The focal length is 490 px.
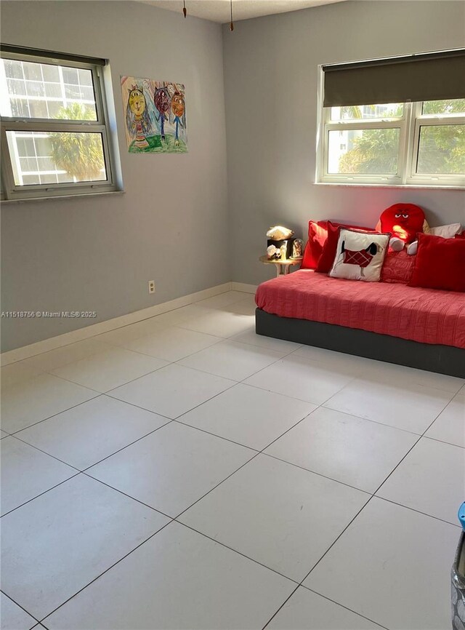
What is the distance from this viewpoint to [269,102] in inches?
180

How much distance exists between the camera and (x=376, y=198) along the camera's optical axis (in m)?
4.16

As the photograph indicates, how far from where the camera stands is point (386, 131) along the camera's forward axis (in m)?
4.08

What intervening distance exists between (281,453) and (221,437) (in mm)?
331

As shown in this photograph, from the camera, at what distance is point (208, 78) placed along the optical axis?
15.3 ft

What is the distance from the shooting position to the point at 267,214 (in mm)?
4863

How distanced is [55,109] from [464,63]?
3.01 m

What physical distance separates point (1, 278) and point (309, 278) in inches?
90.5

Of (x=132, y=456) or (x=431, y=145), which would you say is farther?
(x=431, y=145)

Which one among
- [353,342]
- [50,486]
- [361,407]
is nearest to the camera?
[50,486]

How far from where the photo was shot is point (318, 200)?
14.8 feet

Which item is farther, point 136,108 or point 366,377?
point 136,108

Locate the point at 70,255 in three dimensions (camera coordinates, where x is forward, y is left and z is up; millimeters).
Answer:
(3752, 1253, 457)

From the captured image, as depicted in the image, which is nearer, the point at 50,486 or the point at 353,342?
the point at 50,486

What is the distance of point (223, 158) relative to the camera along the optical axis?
16.4 ft

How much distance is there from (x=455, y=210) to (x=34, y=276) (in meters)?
3.24

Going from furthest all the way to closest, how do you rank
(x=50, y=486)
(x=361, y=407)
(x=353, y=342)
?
(x=353, y=342), (x=361, y=407), (x=50, y=486)

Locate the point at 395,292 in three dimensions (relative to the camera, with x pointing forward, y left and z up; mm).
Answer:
(3467, -1163, 158)

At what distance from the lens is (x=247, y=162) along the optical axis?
4891 mm

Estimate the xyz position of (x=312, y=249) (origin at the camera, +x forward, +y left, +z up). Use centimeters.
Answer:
(434, -72, 58)

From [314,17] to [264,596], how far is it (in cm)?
428

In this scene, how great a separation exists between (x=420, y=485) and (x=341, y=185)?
2.90 metres

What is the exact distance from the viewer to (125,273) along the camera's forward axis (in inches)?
166
